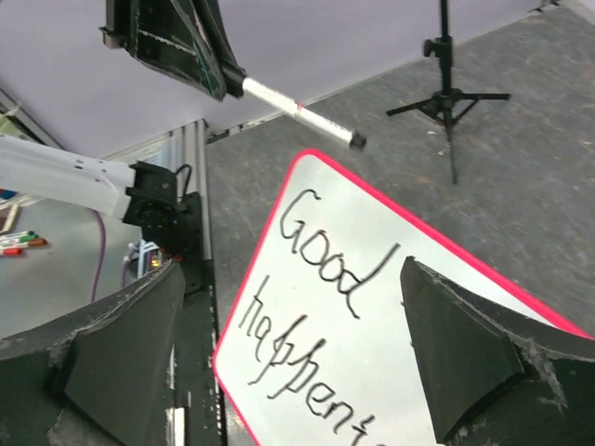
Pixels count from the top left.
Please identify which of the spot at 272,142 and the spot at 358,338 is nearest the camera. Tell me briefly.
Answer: The spot at 358,338, I think.
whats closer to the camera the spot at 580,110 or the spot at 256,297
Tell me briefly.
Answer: It's the spot at 256,297.
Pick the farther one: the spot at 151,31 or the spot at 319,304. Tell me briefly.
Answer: The spot at 319,304 is further away.
